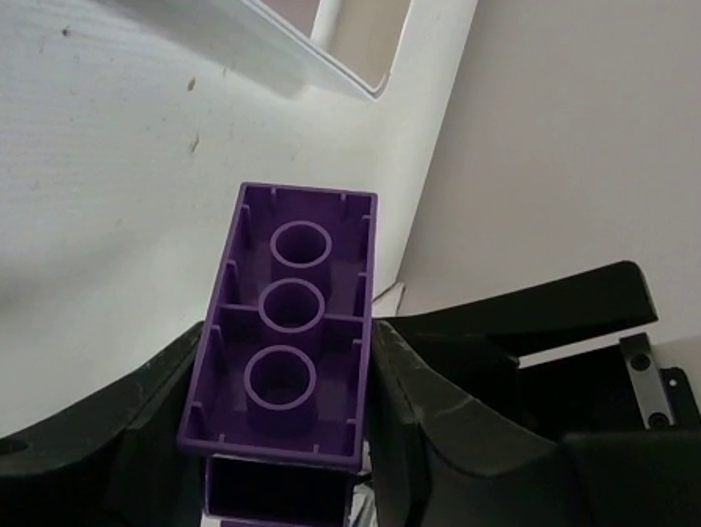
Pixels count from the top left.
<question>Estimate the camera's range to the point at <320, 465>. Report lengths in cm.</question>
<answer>10.6cm</answer>
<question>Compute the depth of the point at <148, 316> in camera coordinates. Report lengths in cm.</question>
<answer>27.0cm</answer>
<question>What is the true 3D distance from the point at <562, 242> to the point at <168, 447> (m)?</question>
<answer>0.758m</answer>
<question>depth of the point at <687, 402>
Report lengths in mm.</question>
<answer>202mm</answer>
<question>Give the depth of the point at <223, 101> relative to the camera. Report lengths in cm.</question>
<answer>26.9cm</answer>
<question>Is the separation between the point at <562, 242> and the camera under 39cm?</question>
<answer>No</answer>
